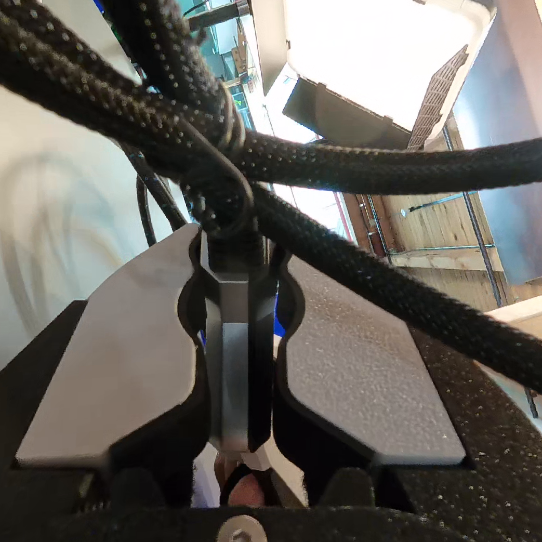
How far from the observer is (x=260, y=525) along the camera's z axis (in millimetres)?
52

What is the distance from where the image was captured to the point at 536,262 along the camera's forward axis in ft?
6.977

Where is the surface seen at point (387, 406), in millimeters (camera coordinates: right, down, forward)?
(19, 23, 72)

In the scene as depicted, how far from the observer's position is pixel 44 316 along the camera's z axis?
151 mm

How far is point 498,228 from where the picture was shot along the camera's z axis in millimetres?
2138

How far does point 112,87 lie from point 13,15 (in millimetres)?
14

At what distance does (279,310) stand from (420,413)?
45mm

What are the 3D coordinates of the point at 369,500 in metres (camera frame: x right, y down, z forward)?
(0.013, 0.031, 0.059)

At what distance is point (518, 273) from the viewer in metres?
2.127

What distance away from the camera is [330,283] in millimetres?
99

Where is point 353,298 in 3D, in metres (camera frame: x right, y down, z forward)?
(0.018, 0.006, 0.096)

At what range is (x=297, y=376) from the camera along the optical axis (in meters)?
0.076

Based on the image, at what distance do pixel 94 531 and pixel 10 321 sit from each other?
0.333ft

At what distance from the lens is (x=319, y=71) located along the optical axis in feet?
2.168

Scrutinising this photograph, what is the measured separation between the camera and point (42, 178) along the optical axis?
0.598ft
